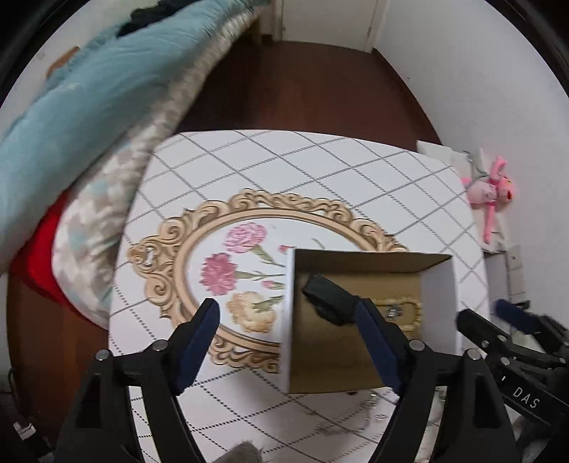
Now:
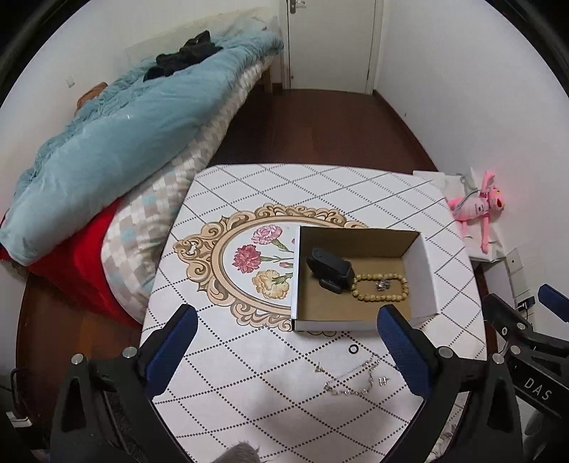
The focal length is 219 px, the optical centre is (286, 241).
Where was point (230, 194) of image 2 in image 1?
[196, 175]
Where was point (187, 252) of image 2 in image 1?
[144, 262]
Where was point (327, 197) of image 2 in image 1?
[328, 182]
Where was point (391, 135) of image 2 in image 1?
[391, 97]
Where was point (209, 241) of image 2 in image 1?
[170, 246]
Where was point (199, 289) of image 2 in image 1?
[162, 315]
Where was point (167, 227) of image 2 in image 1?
[123, 220]
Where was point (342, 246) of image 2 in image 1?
[350, 266]
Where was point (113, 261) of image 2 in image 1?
[66, 275]
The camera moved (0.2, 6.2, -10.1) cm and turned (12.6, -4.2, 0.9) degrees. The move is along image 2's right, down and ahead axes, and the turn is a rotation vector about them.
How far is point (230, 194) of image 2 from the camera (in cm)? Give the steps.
Match in image 1: (196, 175)
Lens distortion: too large to triangulate
Depth ≈ 40.2 cm
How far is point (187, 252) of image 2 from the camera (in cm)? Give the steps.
Match in image 1: (144, 262)
Lens distortion: too large to triangulate
Depth ≈ 33.5 cm
